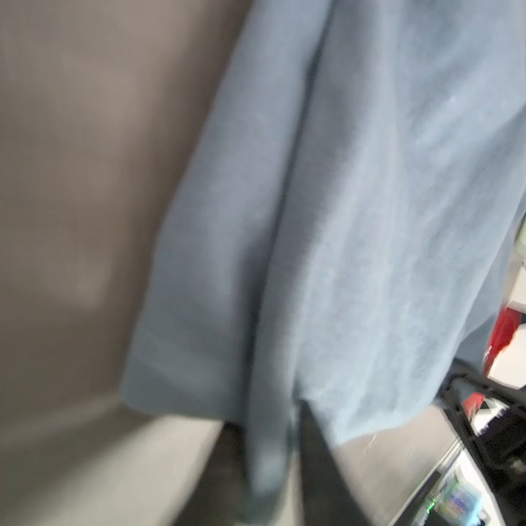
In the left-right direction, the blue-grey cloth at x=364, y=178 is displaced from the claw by 2.7 cm right.
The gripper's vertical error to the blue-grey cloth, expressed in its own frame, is 6.9 cm up.
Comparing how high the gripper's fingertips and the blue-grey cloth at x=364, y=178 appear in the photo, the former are lower.
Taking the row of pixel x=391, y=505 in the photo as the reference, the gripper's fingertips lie above it.
